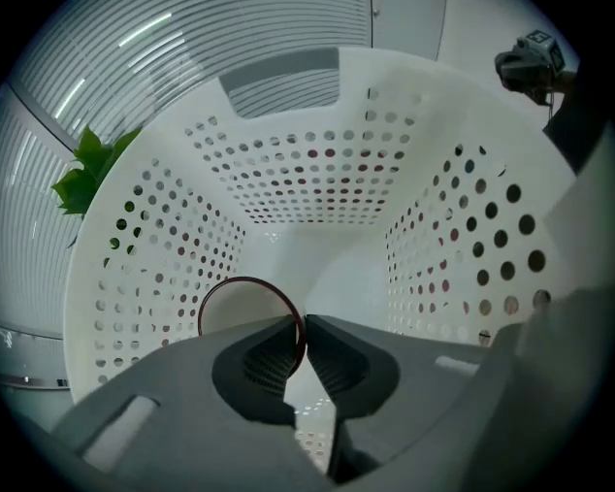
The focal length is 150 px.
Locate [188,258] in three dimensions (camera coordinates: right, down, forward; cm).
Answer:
(-13.2, 1.4, 13.6)

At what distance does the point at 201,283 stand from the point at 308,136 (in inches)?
7.73

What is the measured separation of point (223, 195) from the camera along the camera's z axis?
0.553ft

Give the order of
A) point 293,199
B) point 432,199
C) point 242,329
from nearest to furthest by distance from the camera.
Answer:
1. point 242,329
2. point 432,199
3. point 293,199

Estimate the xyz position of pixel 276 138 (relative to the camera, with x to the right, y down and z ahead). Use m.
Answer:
(-0.026, -0.092, 0.107)

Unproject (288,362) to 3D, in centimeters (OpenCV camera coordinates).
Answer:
(-1.4, 8.9, 9.4)

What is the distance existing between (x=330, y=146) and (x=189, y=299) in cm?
21.2

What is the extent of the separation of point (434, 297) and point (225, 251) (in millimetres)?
252

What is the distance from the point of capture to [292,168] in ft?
0.44

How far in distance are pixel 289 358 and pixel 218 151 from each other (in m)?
0.19

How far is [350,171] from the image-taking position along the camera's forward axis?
13.0cm

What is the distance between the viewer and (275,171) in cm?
13.8

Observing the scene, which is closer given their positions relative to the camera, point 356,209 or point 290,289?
point 356,209

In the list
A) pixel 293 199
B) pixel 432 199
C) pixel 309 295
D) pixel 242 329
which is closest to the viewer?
pixel 242 329

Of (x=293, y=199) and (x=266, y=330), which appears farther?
(x=293, y=199)

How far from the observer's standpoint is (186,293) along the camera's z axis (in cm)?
13.0

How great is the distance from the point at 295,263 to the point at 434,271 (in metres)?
0.17

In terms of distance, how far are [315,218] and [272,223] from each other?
7.2 centimetres

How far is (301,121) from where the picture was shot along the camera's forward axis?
0.09 meters

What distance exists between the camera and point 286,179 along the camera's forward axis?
0.15 meters

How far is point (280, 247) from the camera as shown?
0.23 m

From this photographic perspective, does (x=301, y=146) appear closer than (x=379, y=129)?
No

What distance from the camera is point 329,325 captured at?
0.09 metres
